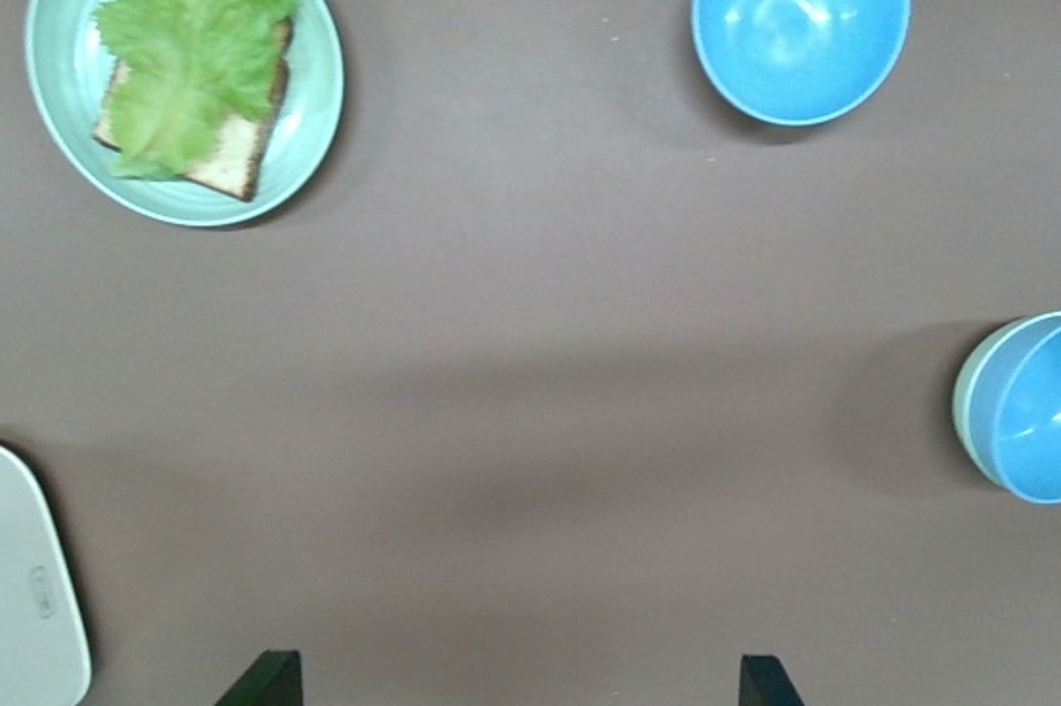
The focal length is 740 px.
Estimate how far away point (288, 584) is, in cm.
58.3
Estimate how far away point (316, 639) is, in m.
0.59
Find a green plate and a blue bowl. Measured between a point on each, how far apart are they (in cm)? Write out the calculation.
Green plate: pixel (69, 62), depth ≈ 48.2 cm
Blue bowl: pixel (801, 4), depth ≈ 49.2 cm
Difference across the image ≈ 48.4 cm
Depth difference = 49.2 - 48.2 = 1.0 cm
Distance = sqrt(difference across the image^2 + depth difference^2) = sqrt(48.4^2 + 1.0^2) = 48.4 cm
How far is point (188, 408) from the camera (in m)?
0.55
